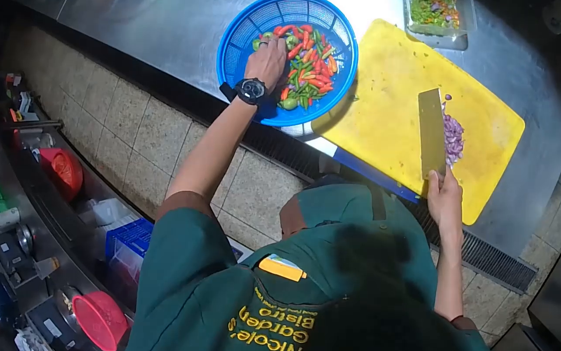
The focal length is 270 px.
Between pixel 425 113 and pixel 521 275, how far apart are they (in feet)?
5.368

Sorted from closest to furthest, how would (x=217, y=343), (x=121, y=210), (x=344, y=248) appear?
(x=217, y=343) < (x=344, y=248) < (x=121, y=210)

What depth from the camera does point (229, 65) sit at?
0.547 metres

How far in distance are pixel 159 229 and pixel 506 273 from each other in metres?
1.895

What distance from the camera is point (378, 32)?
49.7cm

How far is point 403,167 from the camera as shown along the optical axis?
1.708ft

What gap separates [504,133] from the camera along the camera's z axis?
449 millimetres

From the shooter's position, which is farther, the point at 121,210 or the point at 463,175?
the point at 121,210

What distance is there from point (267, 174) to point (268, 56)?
0.985 metres

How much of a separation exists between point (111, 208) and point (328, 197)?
1556 mm

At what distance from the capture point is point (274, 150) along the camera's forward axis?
54.76 inches

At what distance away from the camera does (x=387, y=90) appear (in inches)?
20.11

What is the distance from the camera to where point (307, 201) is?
524 millimetres

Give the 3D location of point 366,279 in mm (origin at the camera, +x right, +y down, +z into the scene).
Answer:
(90, 114, 264)

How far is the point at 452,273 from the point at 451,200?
0.132m

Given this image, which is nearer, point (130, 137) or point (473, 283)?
point (473, 283)

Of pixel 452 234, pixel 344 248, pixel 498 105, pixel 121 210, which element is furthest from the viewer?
pixel 121 210

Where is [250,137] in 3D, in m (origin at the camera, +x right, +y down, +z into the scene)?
(-0.166, -0.202, 1.429)

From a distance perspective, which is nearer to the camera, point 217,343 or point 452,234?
point 217,343

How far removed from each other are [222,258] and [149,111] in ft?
5.348

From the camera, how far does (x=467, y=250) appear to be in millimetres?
1217

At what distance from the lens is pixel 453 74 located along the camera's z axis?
466 mm

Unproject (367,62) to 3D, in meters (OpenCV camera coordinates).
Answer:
(0.179, -0.244, 0.518)
